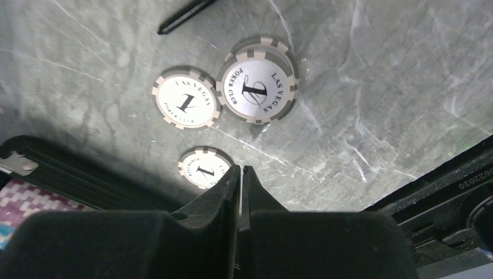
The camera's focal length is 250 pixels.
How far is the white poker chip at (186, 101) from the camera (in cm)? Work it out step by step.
Real size: about 3.8 cm
Edge pixels: (176, 68), (195, 129)
Size in pixels = sqrt((195 - 176)^2 + (129 - 68)^2) = 64 px
Depth = focal length * real size / size in pixels = 250 * 3.8 / 64 = 14.8 cm
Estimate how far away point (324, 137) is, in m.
0.155
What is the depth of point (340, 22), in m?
0.114
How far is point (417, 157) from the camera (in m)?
0.159
